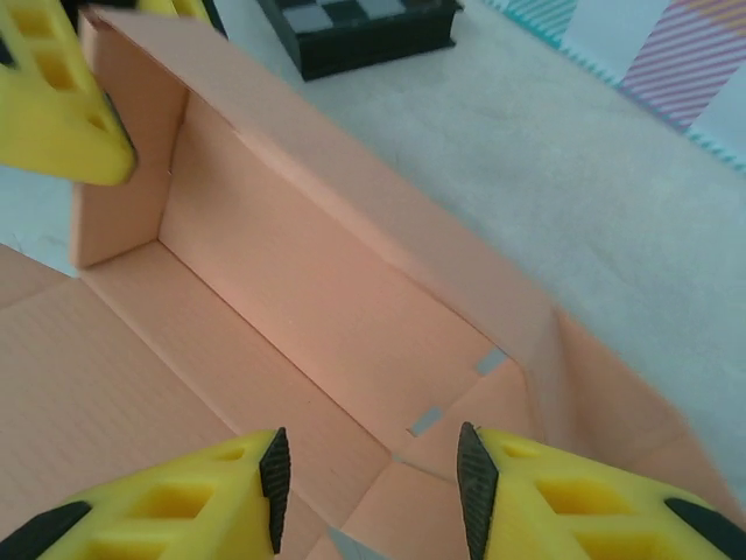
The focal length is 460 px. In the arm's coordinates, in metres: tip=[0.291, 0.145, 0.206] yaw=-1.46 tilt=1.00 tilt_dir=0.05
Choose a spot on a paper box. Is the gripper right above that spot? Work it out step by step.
Paper box: pixel (303, 280)
Spot straight below the gripper: (352, 499)
Error right in the image ≈ -0.022 m
Error up in the image ≈ 0.075 m
Image right, in the arm's axes = (cos(yaw), sin(yaw)) = (cos(-1.46), sin(-1.46)) = (0.111, -0.994)
Image up, in the arm's axes = (-sin(yaw), cos(yaw)) = (0.994, 0.111)
Move = error right × image right + error up × image up = -0.022 × (0.111, -0.994) + 0.075 × (0.994, 0.111) = (0.072, 0.030) m
Target = tip + move = (0.291, 0.145) + (0.072, 0.030) = (0.363, 0.175) m
Length of the move = √(0.072² + 0.030²) = 0.078 m
Lined up (within 0.02 m)? 0.078 ≥ 0.02, so no
